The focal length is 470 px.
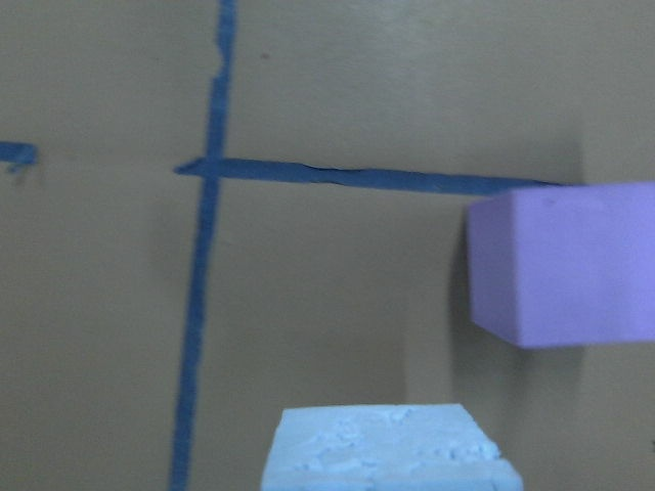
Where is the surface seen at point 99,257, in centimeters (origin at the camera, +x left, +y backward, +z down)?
(11.3, -23.3, 0.7)

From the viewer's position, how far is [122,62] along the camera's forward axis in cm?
23.3

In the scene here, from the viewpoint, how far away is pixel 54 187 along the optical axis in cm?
23.2

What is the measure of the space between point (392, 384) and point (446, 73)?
0.511ft

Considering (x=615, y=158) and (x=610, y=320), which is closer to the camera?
(x=610, y=320)

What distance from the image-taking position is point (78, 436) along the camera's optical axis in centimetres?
23.3

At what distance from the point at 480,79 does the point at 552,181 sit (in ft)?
0.202

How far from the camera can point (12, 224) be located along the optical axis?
23.2cm

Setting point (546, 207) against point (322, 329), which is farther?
point (322, 329)

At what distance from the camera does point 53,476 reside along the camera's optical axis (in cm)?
23.2

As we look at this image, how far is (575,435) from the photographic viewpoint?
0.234 metres

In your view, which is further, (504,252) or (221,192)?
(221,192)

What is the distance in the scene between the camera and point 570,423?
234mm

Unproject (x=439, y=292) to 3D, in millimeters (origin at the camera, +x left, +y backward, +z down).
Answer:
(-55, -233, 24)

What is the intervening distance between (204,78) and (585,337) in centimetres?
20.3

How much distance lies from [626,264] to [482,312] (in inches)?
2.42

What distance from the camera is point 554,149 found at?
234mm

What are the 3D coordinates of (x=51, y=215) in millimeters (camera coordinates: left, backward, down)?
(136, -232, -14)

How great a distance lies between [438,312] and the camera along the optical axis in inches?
9.18

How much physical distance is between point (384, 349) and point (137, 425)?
0.127 metres

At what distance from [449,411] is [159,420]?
0.507 feet
